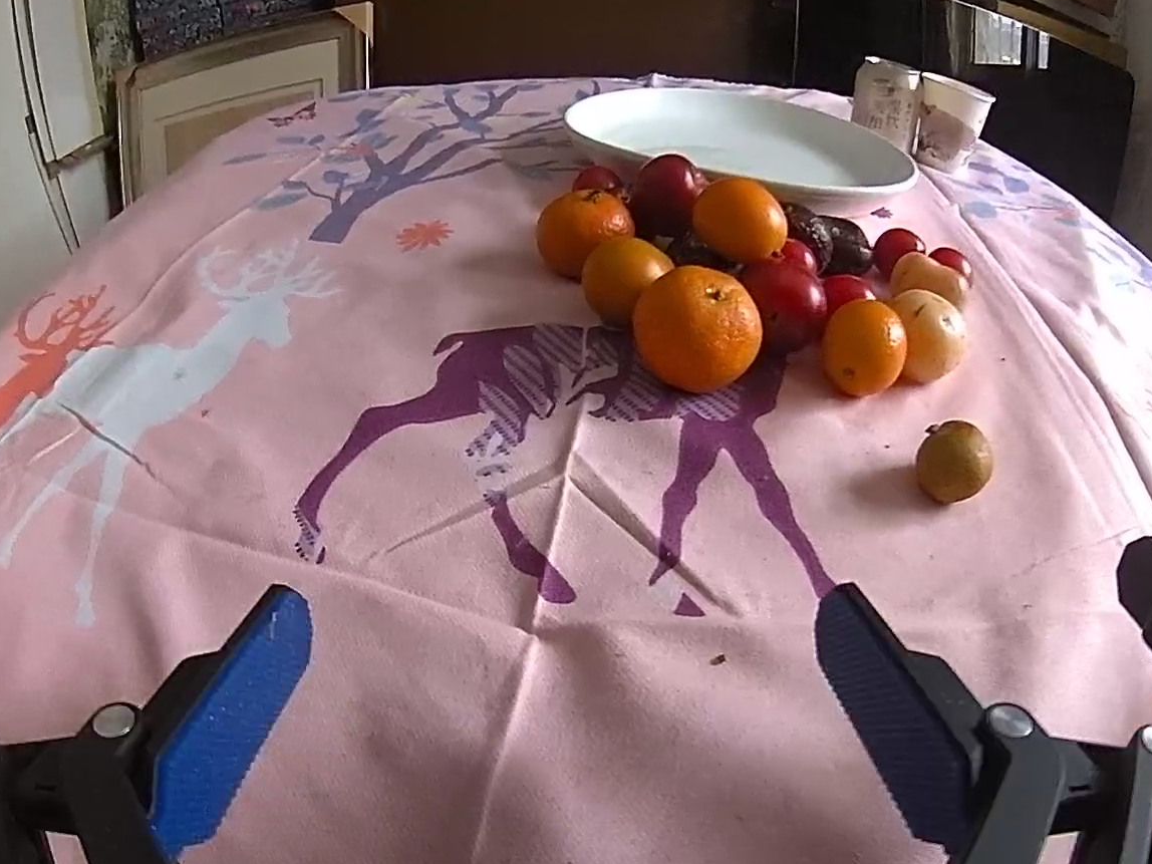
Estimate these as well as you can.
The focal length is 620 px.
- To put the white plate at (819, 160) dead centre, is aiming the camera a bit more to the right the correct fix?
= yes
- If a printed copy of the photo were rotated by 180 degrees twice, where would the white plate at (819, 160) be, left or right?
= right
